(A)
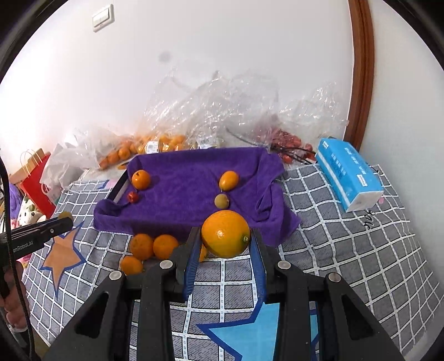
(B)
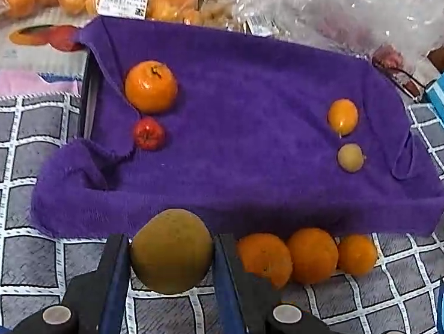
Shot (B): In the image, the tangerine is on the left.
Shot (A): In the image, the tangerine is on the left.
